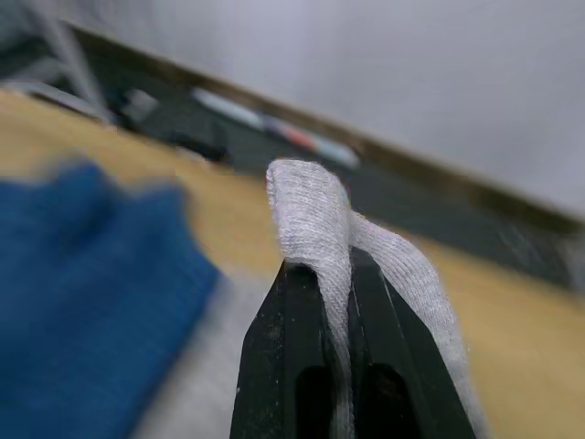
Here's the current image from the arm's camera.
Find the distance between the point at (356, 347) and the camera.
6.6 centimetres
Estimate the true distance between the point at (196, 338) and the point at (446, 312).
10.7 centimetres
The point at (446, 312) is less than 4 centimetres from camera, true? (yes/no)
no
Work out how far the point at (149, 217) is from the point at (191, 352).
7.5 centimetres
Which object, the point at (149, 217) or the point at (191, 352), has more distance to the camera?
the point at (149, 217)
